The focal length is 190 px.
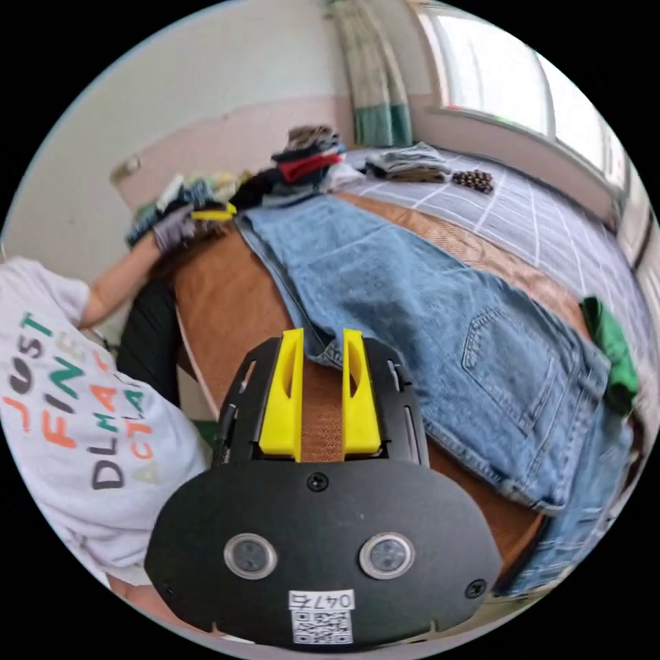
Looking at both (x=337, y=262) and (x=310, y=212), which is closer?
(x=337, y=262)

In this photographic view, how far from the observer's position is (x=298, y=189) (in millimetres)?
775

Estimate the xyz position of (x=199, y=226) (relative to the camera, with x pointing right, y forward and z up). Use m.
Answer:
(-0.575, 0.639, 0.463)

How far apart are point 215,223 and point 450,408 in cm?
103.0

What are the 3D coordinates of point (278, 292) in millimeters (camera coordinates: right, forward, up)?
(-137, 462, 104)

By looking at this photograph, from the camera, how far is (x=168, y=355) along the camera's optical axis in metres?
0.505

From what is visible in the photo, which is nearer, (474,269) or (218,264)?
(474,269)

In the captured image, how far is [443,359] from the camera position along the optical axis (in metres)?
0.291

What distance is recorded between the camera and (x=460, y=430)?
0.226 metres

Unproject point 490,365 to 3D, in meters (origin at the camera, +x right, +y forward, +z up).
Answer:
(0.295, 0.288, -0.058)

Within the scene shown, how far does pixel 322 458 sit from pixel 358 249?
500 mm

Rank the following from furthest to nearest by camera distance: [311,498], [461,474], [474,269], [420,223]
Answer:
[420,223], [474,269], [461,474], [311,498]

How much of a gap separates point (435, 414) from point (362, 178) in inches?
40.24

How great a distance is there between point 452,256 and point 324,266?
354 millimetres

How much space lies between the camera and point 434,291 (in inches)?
15.53

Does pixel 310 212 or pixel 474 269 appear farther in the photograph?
pixel 310 212

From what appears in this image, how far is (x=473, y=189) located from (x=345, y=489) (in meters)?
1.288

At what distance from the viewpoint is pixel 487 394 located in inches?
10.18

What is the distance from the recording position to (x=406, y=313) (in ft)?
1.198

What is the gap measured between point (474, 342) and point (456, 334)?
0.039 m

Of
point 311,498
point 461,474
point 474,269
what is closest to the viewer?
point 311,498

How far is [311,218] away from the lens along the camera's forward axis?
0.645m

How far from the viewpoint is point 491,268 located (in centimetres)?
41.7
